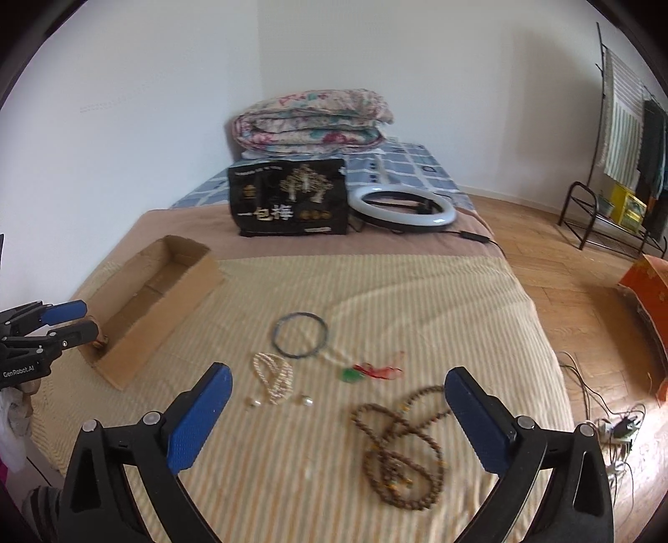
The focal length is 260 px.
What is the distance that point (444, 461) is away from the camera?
187 mm

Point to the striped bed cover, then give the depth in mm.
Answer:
[418,292], 360 mm

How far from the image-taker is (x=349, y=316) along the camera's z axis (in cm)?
33.4

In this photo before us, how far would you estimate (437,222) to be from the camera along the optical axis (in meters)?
0.48

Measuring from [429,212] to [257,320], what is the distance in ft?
1.40

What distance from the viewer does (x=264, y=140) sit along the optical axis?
3.395 ft

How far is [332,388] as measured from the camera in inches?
10.33

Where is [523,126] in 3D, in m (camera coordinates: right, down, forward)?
(1.258, -1.100, 1.106)

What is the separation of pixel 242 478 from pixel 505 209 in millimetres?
1885

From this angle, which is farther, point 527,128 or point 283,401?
point 527,128

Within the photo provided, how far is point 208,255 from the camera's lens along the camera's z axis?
0.35 meters

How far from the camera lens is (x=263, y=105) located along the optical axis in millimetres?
924

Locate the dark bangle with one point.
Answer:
(299, 334)

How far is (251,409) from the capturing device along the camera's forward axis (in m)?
0.24

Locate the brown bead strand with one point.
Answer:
(397,451)

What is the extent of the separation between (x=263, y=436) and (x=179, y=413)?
0.618 ft

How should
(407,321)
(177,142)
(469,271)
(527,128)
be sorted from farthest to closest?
1. (527,128)
2. (177,142)
3. (469,271)
4. (407,321)

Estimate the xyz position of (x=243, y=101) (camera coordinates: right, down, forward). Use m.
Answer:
(-0.513, -1.036, 1.063)

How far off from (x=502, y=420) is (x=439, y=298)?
0.996ft

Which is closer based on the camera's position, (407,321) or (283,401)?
(283,401)
